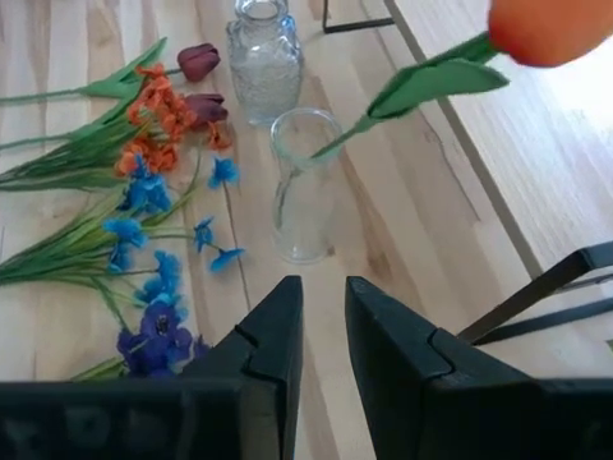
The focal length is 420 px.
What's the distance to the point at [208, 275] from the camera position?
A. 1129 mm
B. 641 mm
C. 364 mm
C
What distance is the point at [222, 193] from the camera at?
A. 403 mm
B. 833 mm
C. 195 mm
A
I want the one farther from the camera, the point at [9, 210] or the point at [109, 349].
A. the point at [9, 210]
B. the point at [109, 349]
A
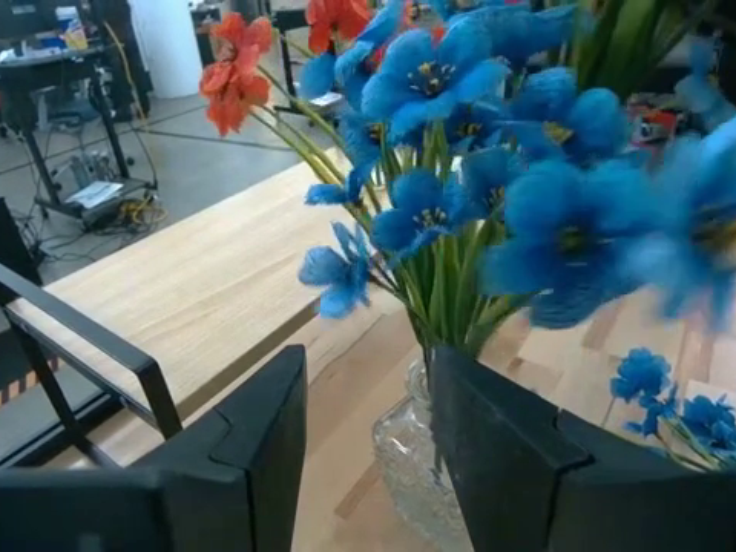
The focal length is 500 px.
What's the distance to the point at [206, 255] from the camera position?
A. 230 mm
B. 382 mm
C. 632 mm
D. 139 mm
B
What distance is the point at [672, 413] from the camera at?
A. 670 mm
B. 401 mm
B
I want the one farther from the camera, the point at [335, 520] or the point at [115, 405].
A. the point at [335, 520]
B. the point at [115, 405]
B
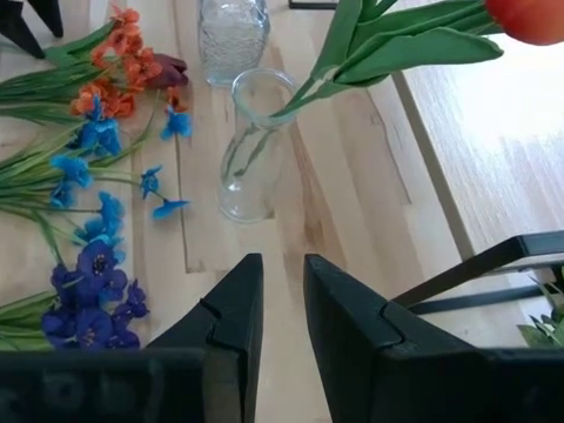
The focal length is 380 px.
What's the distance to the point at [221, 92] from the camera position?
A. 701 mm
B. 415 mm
B
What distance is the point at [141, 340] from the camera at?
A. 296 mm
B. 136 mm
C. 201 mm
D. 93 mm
A
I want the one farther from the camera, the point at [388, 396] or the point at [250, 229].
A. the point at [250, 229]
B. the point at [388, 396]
A
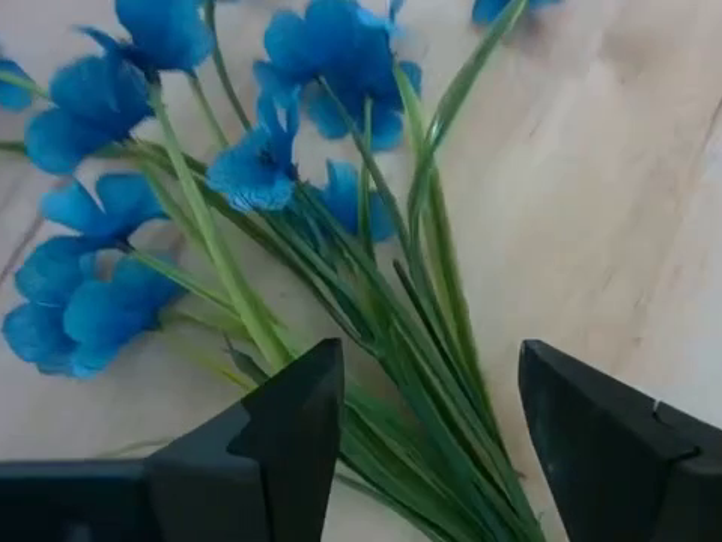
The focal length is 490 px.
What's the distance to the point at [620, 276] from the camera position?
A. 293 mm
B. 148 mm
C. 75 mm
B
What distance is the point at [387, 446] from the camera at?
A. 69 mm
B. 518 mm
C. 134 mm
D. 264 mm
C
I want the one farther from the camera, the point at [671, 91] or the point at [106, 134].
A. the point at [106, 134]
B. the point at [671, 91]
B
